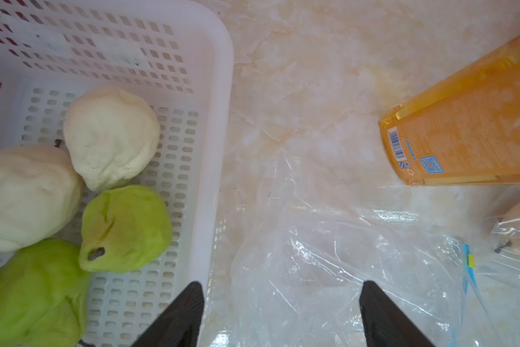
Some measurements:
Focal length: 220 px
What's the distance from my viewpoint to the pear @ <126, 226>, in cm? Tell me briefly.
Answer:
Around 17.5 cm.
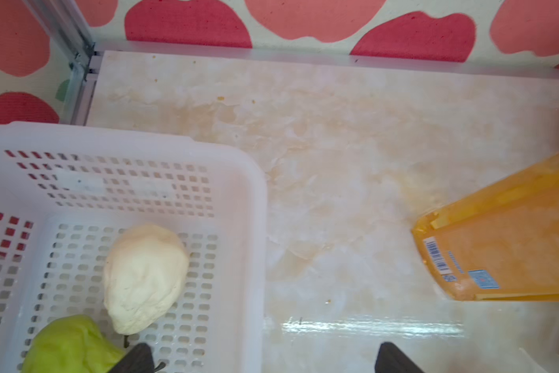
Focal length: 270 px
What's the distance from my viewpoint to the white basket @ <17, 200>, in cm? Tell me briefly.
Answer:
Around 24.8 cm.
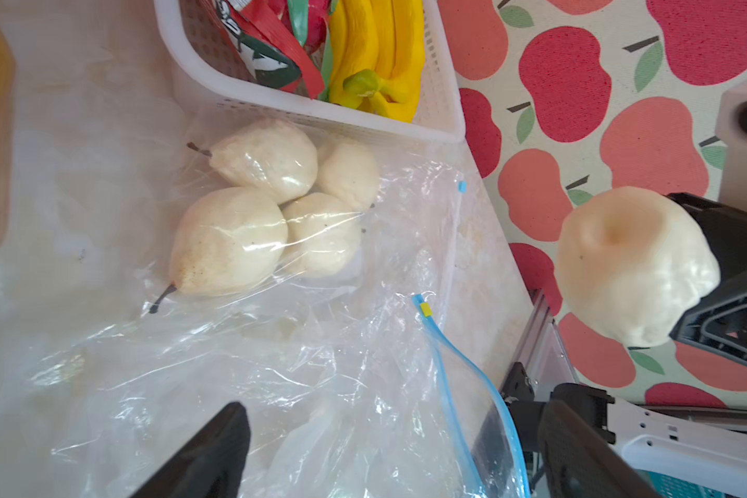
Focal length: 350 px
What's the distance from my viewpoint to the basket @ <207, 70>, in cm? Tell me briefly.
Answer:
Around 21.7 cm.
